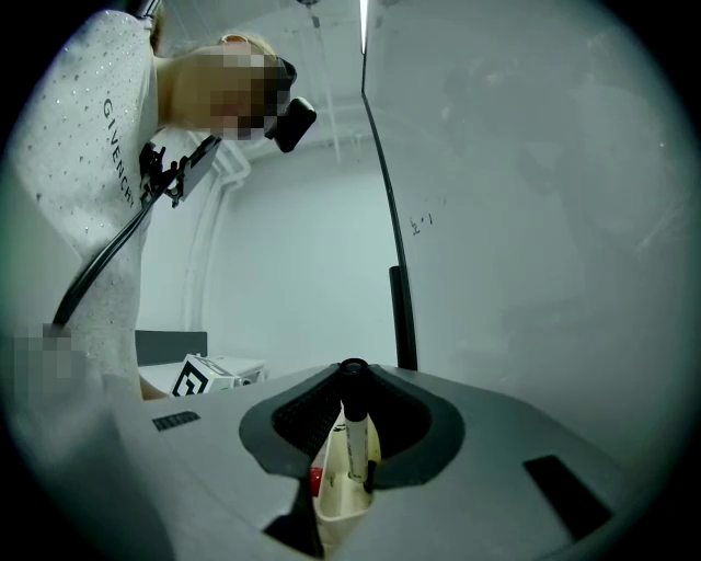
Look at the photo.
Who's closer to the camera, the surface at (252, 272) or the surface at (428, 256)? Answer in a sentence.
=> I'd say the surface at (428, 256).
What's the z-distance of the surface at (278, 293) from the camera? Roughly is fine. Tell me briefly.
=> About 1.6 metres from the camera.
What is the depth value of the surface at (314, 230)? Roughly is fine. Answer in a sentence.
=> It's roughly 1.8 metres from the lens.
depth of the surface at (458, 366)
Roughly is fine. Tell me briefly.
=> Looks like 0.1 metres.
So how far away from us is the surface at (478, 300) in this picture? Roughly is fine. Answer in a sentence.
=> It's roughly 0.1 metres from the lens.
What's the as-the-crow-flies distance from the surface at (478, 300) to the surface at (236, 233)? Roughly is fine. Answer in a sentence.
=> It's about 2.4 metres.
